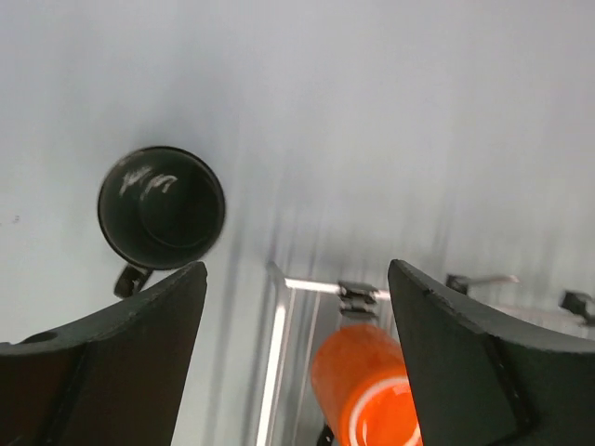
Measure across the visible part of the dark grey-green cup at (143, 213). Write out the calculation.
True span ≈ 8.9 cm
Opposite edges: (101, 228), (222, 187)
Span in the image = √((222 − 101)² + (228 − 187)²) = 128 px
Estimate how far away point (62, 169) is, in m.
0.324
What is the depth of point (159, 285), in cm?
11.4
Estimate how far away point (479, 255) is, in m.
0.397
